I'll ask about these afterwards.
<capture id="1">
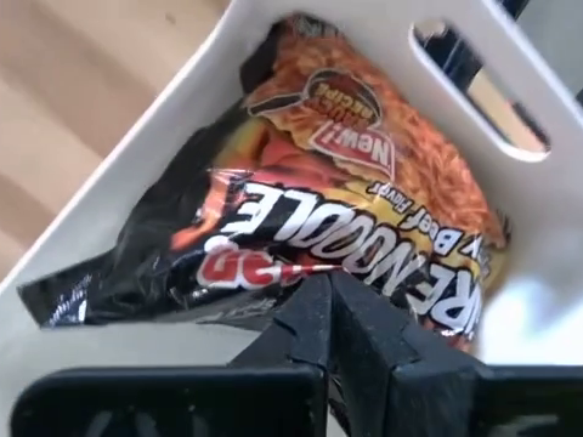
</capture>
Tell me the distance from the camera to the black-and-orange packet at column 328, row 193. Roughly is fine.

11 cm

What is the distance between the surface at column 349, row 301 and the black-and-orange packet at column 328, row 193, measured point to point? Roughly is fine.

3 cm

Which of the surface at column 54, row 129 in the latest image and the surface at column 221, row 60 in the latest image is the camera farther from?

the surface at column 54, row 129 in the latest image

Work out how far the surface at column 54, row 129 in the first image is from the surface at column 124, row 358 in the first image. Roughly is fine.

9 cm

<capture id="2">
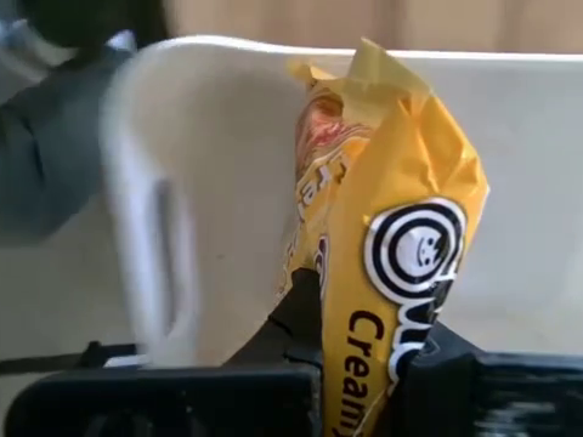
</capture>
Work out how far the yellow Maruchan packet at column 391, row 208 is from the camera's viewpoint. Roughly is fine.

6 cm

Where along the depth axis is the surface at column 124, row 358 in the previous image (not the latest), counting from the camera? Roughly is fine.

16 cm

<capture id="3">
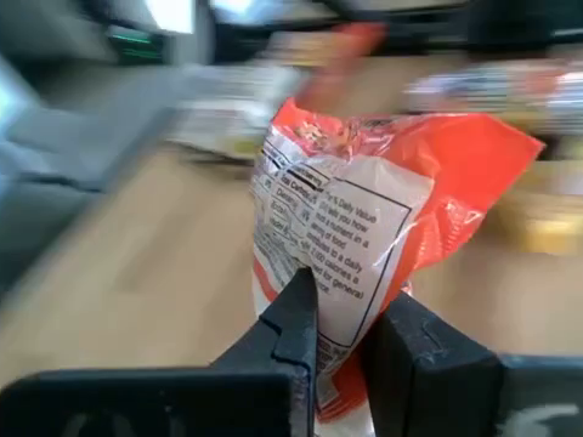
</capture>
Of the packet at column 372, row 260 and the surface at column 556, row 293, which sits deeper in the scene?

the surface at column 556, row 293

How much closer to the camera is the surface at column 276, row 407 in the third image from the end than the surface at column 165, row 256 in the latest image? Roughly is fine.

31 cm

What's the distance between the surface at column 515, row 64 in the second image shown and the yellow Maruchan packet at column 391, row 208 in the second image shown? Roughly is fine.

15 cm

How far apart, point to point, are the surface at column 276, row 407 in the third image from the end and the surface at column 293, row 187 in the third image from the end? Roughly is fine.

7 cm

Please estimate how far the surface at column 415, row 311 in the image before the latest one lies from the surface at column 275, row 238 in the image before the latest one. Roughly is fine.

14 cm

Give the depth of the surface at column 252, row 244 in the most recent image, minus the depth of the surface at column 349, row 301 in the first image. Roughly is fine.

24 cm

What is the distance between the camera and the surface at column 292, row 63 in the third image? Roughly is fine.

40 cm

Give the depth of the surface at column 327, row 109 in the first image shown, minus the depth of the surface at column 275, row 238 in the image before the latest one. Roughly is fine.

-8 cm

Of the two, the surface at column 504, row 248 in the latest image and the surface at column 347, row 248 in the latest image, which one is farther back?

the surface at column 504, row 248 in the latest image

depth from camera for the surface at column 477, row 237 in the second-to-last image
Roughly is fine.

19 cm

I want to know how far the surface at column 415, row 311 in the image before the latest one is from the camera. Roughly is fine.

6 cm

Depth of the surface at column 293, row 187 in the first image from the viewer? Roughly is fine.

10 cm

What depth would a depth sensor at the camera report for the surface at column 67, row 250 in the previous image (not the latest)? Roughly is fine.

118 cm

